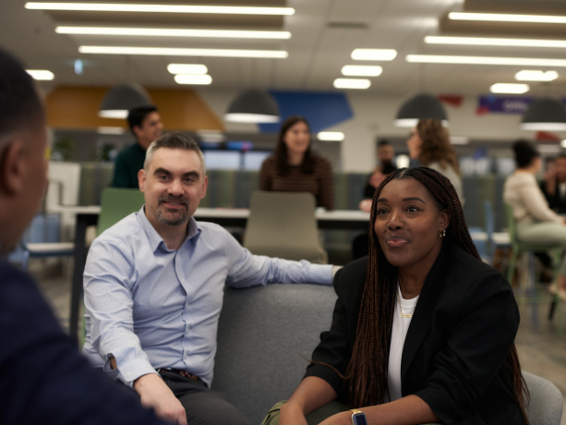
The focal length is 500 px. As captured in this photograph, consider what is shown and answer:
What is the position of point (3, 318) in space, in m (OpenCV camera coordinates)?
(-0.22, 0.08, 0.40)

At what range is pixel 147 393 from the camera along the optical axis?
1182 mm

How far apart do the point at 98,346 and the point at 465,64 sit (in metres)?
7.46

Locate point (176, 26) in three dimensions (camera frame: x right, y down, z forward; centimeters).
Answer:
(-125, -220, 589)

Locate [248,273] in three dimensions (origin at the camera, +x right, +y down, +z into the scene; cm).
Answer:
(-12, 21, 176)

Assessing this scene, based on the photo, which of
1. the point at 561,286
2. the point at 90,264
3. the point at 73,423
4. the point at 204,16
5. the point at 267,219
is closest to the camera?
the point at 73,423

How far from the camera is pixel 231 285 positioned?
1.78 metres

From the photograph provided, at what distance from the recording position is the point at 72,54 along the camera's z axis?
7577 millimetres

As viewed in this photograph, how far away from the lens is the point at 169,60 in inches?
303

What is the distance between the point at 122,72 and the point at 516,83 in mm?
6966

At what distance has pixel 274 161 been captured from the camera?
144 inches

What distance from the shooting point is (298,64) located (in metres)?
7.95

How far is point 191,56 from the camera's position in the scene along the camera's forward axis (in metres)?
7.44

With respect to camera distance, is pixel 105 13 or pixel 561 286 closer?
pixel 561 286

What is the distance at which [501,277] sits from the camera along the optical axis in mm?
1215

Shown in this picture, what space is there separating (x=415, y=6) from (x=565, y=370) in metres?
3.93

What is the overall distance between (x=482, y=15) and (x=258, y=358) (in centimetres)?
508

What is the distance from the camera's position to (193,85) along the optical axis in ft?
31.8

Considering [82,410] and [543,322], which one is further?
[543,322]

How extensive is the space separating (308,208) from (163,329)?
1780 mm

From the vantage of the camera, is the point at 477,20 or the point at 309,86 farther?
the point at 309,86

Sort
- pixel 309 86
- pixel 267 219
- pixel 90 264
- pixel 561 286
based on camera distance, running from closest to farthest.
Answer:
pixel 90 264, pixel 267 219, pixel 561 286, pixel 309 86

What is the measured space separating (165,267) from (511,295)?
980mm
